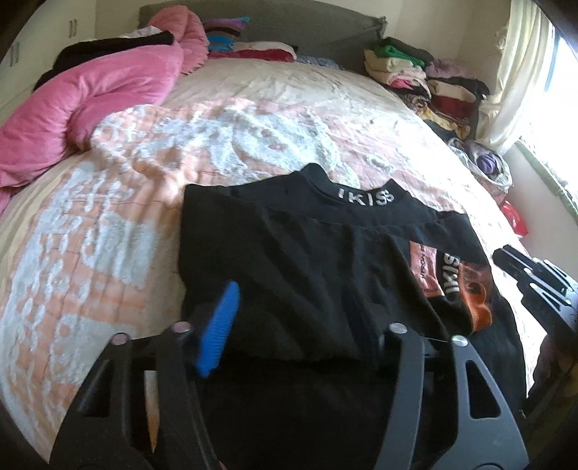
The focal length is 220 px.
Give me the range from the camera to the spot at (377, 219). [cm]
Answer: Roughly 24.9 cm.
What distance is there between the spot at (146, 248) and the spot at (372, 336) in cm?
Answer: Roughly 19.9 cm.
Find the depth of the spot at (372, 336). [cm]
Answer: Roughly 7.2 cm.
Tell me the distance between the spot at (154, 223) and the spot at (377, 219). [cm]
Answer: Roughly 24.7 cm.
Given the spot at (444, 280) and the spot at (253, 286), return the one closer to the camera.
Answer: The spot at (253, 286).
How far from the camera would you say the spot at (159, 270) is in cm?
Answer: Roughly 17.0 cm.
what depth is the spot at (154, 223) at
[cm]
Answer: Roughly 19.8 cm.
